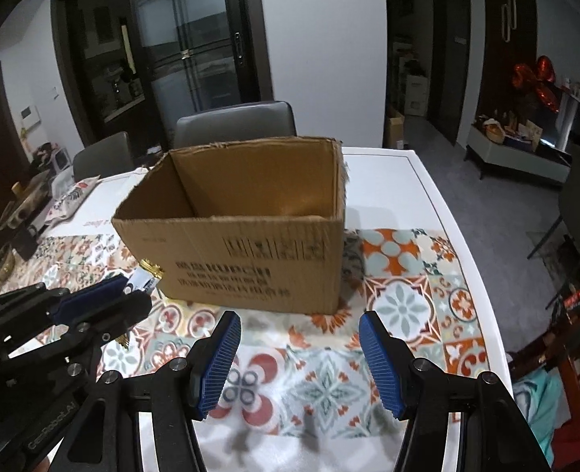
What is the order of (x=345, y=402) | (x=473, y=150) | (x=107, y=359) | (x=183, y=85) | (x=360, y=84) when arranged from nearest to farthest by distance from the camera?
(x=345, y=402) < (x=107, y=359) < (x=360, y=84) < (x=183, y=85) < (x=473, y=150)

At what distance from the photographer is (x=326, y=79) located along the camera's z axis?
108.3 cm

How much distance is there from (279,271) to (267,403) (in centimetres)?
13.9

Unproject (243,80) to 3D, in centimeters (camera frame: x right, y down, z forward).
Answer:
(-26.8, -88.1, 119.6)

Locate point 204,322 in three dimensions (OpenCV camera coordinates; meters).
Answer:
(-0.109, 0.108, 0.288)

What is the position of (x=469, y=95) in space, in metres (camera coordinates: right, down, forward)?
(1.698, -1.390, 1.652)

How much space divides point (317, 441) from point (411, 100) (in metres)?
3.635

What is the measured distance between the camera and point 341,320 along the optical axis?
27.2 cm

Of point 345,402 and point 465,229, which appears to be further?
point 465,229

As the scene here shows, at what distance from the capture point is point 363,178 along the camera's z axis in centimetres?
47.5

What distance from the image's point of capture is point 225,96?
129.6 cm

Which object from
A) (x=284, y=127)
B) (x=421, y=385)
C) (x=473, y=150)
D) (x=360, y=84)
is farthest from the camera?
(x=473, y=150)

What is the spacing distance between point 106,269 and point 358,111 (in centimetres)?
130.2

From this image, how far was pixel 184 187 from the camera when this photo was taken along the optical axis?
1.139 ft

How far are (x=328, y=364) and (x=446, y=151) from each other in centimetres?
259.3

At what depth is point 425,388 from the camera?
0.060m

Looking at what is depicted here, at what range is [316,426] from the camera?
0.190 m

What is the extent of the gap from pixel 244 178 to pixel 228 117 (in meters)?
0.410

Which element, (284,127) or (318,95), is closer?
(284,127)

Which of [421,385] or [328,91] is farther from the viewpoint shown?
[328,91]

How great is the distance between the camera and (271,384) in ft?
0.744

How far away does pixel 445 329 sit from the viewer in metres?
0.241

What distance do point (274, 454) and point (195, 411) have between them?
0.191 metres
